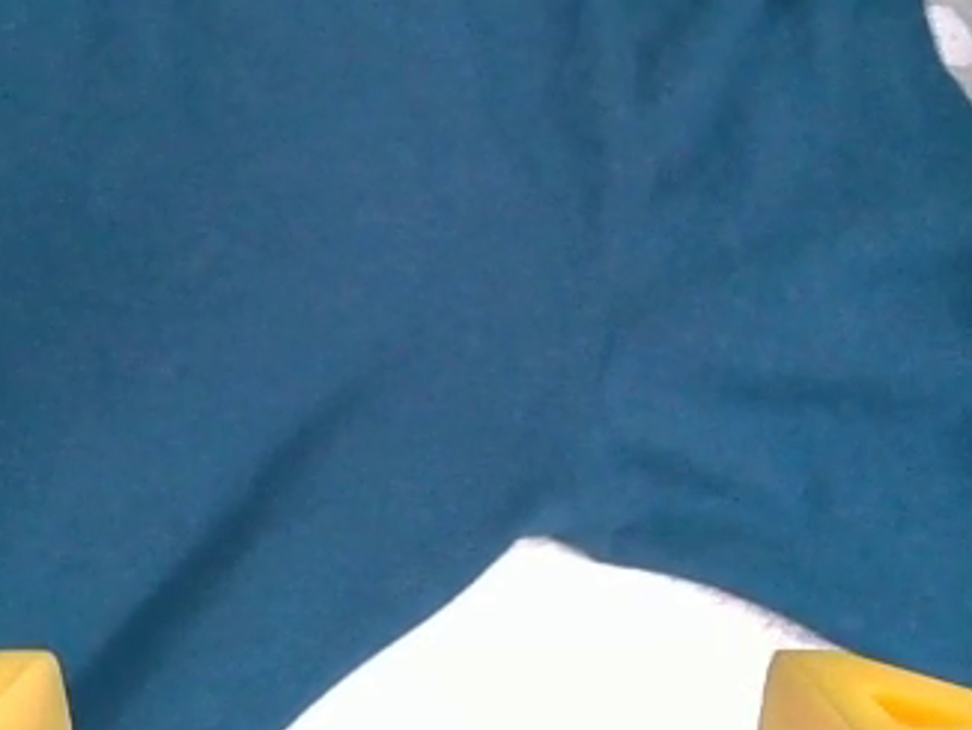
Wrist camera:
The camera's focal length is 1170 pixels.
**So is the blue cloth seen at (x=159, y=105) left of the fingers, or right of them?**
left

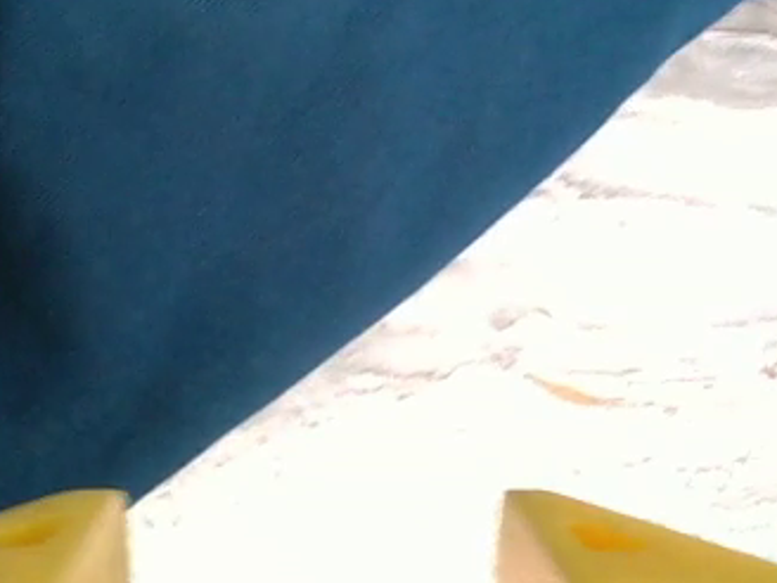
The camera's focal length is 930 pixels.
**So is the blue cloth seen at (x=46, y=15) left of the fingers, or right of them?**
left

